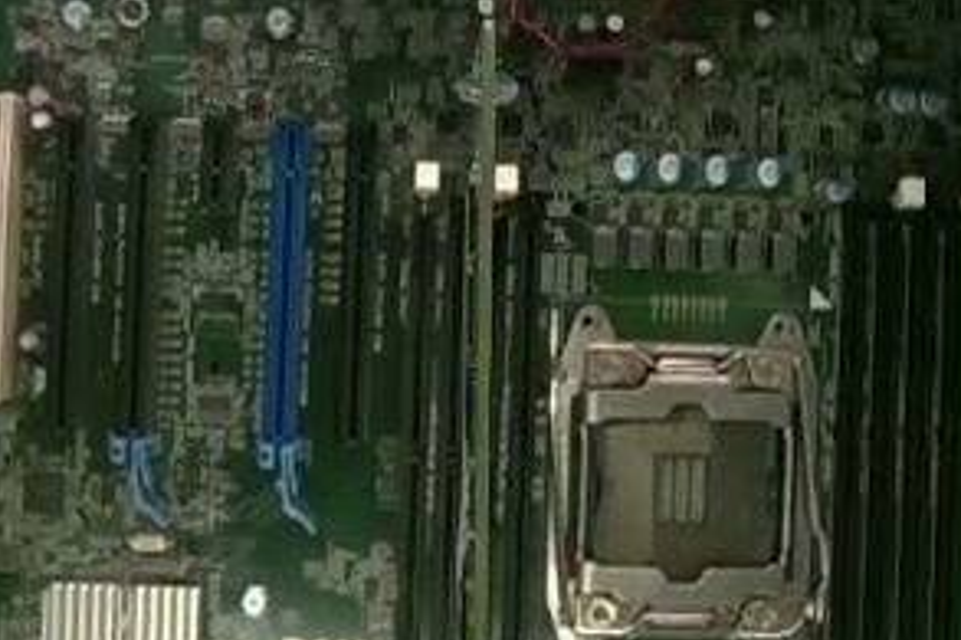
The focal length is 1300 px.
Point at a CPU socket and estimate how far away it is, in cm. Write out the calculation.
Position in the image: (687, 497)
Endpoints: (685, 636), (690, 344)
Size in pixels = √((690 − 685)² + (636 − 344)²) = 292 px
True size ≈ 8.3 cm
Depth = focal length × true size ÷ size in pixels = 1300 × 8.3 ÷ 292 = 37.0 cm
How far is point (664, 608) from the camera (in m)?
0.367
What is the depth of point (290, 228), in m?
0.364
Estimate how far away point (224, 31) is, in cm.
37.1
